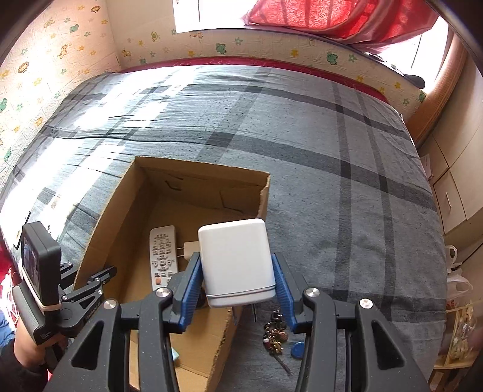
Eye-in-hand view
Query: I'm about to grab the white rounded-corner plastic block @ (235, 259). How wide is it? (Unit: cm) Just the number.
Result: 4.0
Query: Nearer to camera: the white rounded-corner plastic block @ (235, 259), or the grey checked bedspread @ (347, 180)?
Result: white rounded-corner plastic block
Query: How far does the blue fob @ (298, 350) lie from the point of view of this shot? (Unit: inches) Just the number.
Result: 8.1
